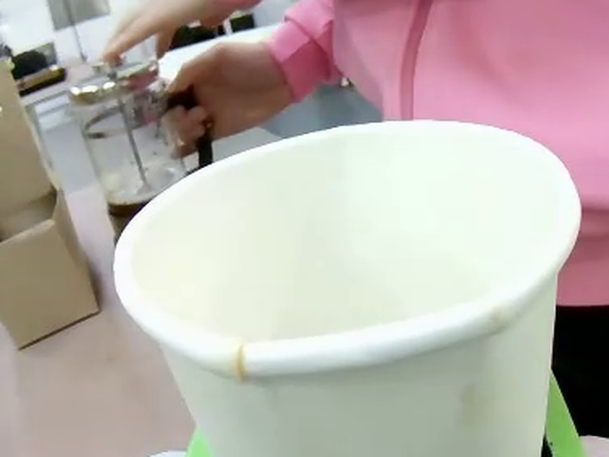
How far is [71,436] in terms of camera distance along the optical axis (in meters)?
0.349

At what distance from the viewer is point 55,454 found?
0.336 metres

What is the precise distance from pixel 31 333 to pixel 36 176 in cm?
14.6

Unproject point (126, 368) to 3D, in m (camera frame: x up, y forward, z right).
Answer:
(-0.100, 0.404, -0.129)

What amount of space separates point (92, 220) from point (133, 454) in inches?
16.09

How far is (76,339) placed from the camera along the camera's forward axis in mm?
455

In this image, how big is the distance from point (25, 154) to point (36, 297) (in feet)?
0.446

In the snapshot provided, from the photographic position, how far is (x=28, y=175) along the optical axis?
505mm

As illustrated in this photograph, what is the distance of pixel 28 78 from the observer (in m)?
1.935

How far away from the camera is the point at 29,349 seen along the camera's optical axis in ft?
1.493

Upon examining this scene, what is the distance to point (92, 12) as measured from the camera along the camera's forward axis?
5.625 m

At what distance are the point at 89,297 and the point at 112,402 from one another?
5.18 inches

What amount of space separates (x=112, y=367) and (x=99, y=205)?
0.353m

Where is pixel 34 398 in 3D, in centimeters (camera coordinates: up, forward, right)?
(-12.3, 39.2, -20.1)

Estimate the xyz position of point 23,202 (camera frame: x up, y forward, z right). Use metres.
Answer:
(0.026, 0.513, -0.266)

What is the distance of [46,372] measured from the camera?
0.420 metres

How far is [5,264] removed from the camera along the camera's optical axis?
1.415ft
